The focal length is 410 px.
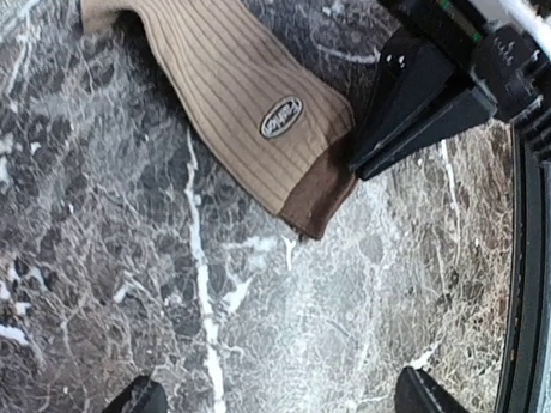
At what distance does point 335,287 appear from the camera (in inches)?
8.56

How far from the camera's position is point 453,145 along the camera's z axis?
264 mm

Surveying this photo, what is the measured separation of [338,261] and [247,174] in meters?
0.07

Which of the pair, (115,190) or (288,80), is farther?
(288,80)

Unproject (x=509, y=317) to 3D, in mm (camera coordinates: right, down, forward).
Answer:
(172, 84, 263)

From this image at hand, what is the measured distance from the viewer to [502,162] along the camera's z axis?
282 mm

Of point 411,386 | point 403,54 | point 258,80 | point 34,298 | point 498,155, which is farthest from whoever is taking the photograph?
point 498,155

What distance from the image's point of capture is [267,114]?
21.6 centimetres

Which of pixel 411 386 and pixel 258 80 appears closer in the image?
pixel 411 386

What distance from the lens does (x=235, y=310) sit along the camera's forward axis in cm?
19.7

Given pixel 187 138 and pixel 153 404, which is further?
pixel 187 138

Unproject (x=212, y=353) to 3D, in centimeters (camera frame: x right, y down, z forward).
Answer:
(-3.0, 7.2, 18.9)

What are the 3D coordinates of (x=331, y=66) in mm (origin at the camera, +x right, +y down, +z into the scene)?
(34, -85, 238)

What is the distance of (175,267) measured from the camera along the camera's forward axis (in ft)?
0.62

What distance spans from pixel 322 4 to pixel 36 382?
272mm

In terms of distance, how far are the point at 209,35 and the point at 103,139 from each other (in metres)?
0.08

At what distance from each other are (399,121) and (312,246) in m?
0.08

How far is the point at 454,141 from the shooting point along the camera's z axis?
26.6cm

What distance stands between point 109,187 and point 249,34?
117 millimetres

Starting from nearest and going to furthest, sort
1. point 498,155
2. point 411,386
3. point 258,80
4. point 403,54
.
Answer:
1. point 411,386
2. point 403,54
3. point 258,80
4. point 498,155

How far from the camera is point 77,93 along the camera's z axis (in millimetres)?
184

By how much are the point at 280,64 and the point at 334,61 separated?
1.48 inches

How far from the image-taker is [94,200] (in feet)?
0.59
